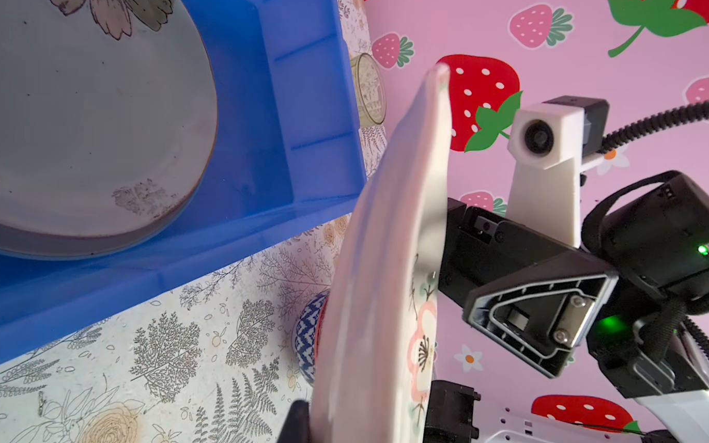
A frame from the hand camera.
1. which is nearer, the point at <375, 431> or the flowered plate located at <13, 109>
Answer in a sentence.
For the point at <375, 431> versus the flowered plate located at <13, 109>, closer to the camera is the point at <375, 431>.
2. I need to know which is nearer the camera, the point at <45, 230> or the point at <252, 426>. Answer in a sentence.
In the depth comparison of the point at <45, 230> and the point at <252, 426>, the closer one is the point at <45, 230>.
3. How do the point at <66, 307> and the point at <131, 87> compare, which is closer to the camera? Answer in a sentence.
Of the point at <66, 307> and the point at <131, 87>, the lower depth value goes to the point at <66, 307>.
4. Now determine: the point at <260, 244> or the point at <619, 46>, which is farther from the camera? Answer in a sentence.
Of the point at <260, 244> and the point at <619, 46>, the one farther from the camera is the point at <619, 46>.
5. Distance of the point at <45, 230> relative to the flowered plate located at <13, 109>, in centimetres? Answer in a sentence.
The vector from the flowered plate located at <13, 109> to the point at <45, 230> has a length of 6.2 cm.
